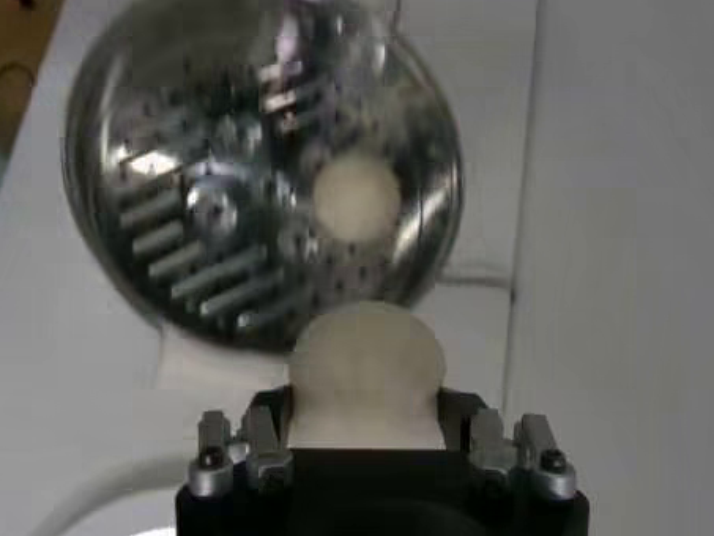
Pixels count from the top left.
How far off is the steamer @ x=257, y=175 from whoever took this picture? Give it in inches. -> 17.4 in.
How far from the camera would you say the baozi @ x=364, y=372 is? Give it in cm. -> 22.1 cm.
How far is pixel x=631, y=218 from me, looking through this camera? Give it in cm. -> 68.6 cm.
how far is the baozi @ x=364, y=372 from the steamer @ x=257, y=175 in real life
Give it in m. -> 0.268 m.
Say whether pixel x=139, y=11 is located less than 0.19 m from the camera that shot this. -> No.
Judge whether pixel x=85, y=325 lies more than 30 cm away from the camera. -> Yes.
